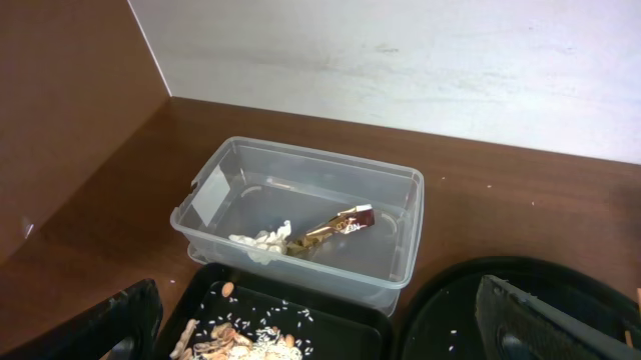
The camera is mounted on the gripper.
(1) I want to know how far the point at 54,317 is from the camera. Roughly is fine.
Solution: 18 in
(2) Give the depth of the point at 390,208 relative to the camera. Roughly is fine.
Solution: 21 in
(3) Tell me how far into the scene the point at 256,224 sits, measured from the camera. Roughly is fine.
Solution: 21 in
